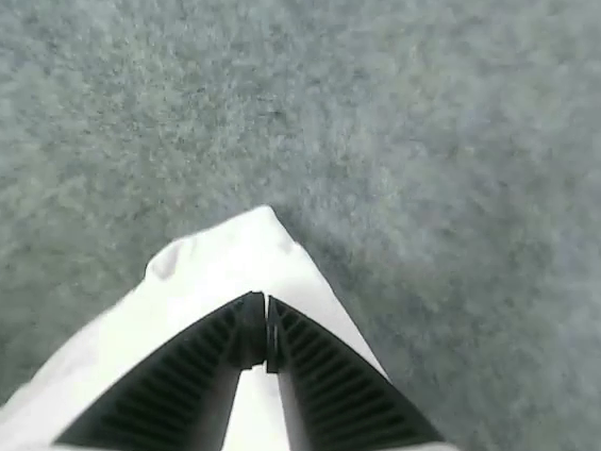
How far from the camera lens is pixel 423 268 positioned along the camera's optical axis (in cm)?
18.7

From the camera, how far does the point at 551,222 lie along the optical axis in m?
0.195

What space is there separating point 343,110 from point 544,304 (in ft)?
0.370

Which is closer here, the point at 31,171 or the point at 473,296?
the point at 31,171

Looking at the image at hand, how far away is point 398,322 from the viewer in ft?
0.611

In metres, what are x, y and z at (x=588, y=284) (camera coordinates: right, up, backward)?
(0.118, -0.024, -0.198)

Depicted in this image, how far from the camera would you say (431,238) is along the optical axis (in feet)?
0.614

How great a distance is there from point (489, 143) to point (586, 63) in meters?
0.052

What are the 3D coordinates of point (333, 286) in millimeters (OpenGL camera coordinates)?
(13, -23, -182)

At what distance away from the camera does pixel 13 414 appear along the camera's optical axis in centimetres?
15.8

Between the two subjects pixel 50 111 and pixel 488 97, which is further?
pixel 488 97

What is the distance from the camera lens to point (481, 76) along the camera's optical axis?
0.188m

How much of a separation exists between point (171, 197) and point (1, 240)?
0.059 meters

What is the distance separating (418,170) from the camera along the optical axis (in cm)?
18.6

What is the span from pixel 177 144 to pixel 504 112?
126 millimetres

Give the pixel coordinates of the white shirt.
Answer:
(244, 252)

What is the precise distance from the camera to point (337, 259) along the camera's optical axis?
7.16 inches
